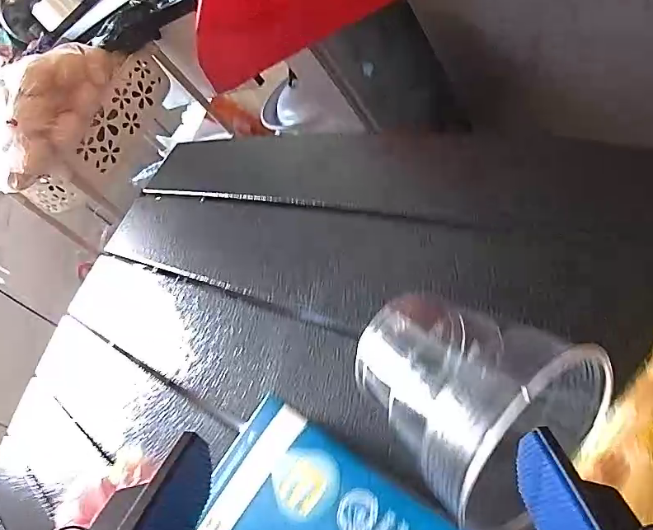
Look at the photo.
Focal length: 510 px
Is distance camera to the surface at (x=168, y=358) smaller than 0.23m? No.
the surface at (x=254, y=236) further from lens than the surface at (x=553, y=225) Yes.
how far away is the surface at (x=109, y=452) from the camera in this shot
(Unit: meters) The surface at (x=109, y=452) sits 0.341m from the camera.
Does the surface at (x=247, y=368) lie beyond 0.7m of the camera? No.
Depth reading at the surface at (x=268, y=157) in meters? Measured from the camera, the surface at (x=268, y=157) is 0.441m away.
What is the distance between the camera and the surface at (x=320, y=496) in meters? The surface at (x=320, y=496) has a depth from the camera of 0.194m.
